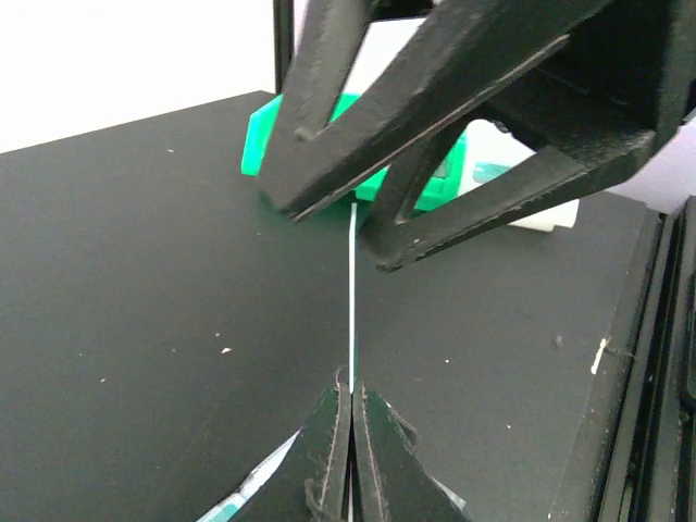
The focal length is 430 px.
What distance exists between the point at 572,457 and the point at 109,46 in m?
0.743

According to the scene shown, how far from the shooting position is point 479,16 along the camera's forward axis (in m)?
0.062

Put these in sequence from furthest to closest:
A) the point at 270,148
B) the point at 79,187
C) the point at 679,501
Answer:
the point at 79,187, the point at 679,501, the point at 270,148

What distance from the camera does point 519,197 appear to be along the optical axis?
0.114 meters

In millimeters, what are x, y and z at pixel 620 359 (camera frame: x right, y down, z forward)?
(208, 73, 324)

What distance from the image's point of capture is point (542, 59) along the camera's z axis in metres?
0.074

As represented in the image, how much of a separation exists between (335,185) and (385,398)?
0.223 m

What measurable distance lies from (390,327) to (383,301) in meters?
0.031

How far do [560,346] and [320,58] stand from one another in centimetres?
31.3

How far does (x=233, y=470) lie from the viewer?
0.237 meters

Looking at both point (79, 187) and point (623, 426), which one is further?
point (79, 187)

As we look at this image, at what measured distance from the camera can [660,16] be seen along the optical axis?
0.248 feet

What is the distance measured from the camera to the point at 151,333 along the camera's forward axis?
31.4 cm

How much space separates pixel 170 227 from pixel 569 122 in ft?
1.307

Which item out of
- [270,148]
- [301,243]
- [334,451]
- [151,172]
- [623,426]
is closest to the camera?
[334,451]

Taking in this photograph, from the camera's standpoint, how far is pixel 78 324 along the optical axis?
31.7cm

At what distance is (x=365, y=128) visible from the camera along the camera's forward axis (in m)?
0.078

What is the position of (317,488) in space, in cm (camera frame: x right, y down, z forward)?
(-0.4, 2.9, 5.4)

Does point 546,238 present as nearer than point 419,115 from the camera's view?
No

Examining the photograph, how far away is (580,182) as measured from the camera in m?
0.111

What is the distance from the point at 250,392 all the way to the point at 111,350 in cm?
10.8

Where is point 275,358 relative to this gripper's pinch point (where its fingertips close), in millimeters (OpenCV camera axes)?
(-53, 34, 207)

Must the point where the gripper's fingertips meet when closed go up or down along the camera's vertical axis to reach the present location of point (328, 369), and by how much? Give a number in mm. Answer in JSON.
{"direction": "down", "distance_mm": 40}

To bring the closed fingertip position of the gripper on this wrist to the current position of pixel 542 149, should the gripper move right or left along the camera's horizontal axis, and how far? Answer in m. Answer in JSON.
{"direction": "right", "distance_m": 0.051}

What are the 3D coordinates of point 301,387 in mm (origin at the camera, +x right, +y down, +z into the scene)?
(-32, 82, 284)

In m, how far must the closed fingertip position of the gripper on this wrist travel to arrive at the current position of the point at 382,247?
0.051

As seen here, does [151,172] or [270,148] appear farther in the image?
[151,172]
